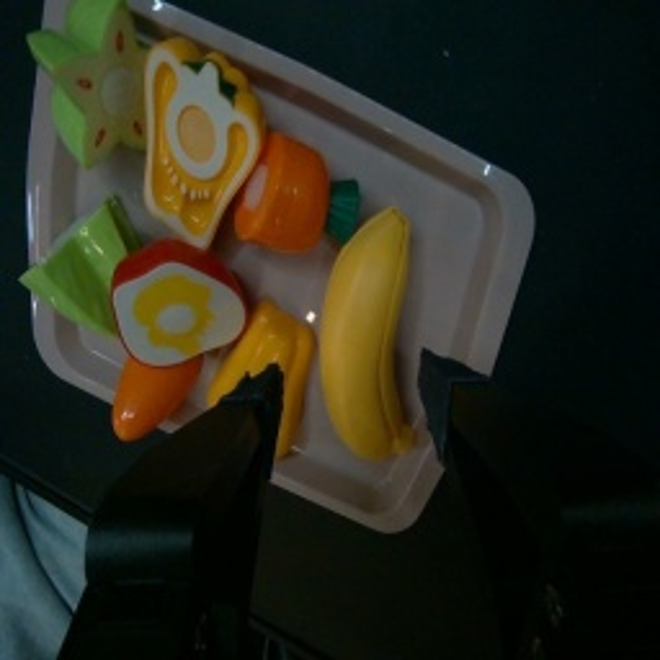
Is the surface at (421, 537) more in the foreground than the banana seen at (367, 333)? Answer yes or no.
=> no
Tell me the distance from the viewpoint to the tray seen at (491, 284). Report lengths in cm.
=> roughly 18.8 cm
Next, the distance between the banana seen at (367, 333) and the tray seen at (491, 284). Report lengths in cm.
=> roughly 6.2 cm
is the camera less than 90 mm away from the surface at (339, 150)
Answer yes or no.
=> no
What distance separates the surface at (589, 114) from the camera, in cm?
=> roughly 17.3 cm
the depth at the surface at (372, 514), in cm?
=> roughly 22.7 cm
